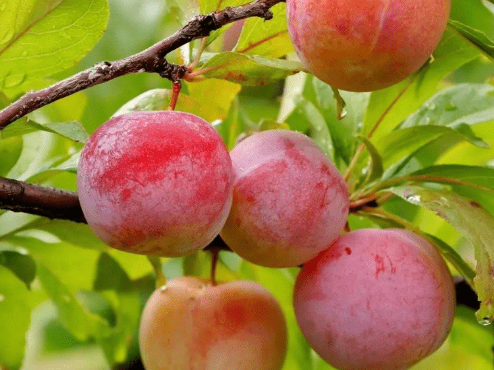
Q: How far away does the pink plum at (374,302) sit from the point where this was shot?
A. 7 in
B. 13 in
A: B
